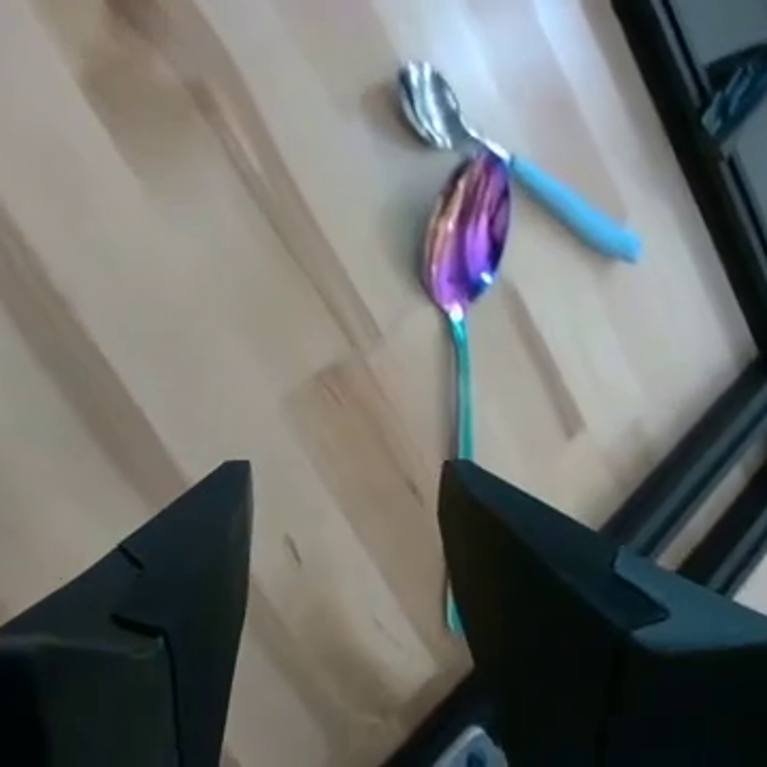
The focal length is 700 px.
Query: Would the blue-handled spoon located at (520, 167) sit on the right once the photo is rotated through 180 degrees?
Result: No
Query: If a tool sits on the right side of the blue-handled spoon located at (520, 167) in the camera's view and pushes it sideways, will the blue-handled spoon located at (520, 167) move away from the gripper?
Result: No
